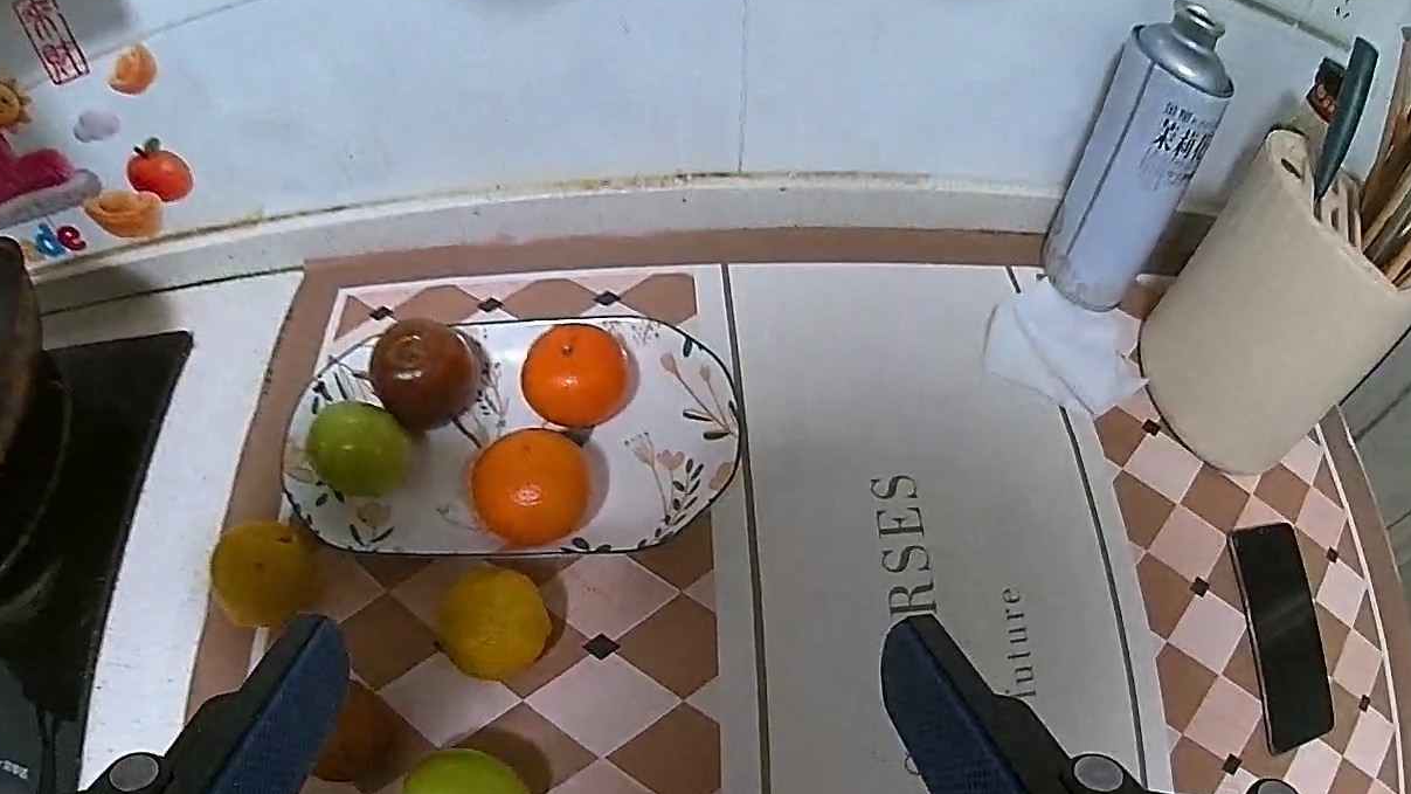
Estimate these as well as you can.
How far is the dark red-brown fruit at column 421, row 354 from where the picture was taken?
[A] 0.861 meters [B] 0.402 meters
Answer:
B
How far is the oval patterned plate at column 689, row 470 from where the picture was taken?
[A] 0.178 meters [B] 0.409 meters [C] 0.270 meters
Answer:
B
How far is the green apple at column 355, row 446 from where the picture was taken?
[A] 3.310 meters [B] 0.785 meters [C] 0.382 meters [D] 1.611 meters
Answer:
C
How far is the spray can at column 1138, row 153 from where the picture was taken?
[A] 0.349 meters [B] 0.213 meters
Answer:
A
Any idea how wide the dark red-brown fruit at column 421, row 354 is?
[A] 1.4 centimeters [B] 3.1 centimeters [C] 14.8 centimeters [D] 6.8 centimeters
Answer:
D
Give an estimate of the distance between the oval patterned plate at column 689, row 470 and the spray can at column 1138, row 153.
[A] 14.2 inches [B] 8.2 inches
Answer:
A
